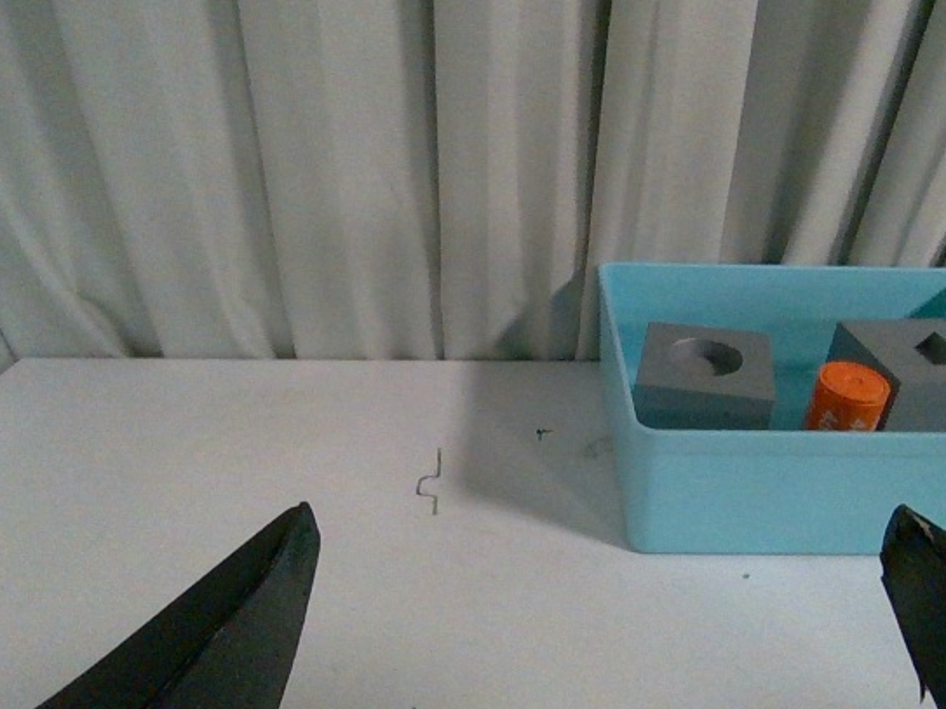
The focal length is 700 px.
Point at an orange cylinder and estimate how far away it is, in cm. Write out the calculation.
Location: (849, 392)
Opposite edges: (813, 391), (882, 409)
Size in the image = √((882 - 813)² + (409 - 391)²) = 71 px
Actual size ≈ 4.4 cm
Depth = focal length × actual size / size in the image = 700 × 4.4 / 71 = 43.4 cm
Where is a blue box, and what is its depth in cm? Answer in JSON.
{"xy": [798, 509], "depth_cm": 41.6}
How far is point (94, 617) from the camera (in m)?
0.40
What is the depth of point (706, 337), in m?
0.51
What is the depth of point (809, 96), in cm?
52.8
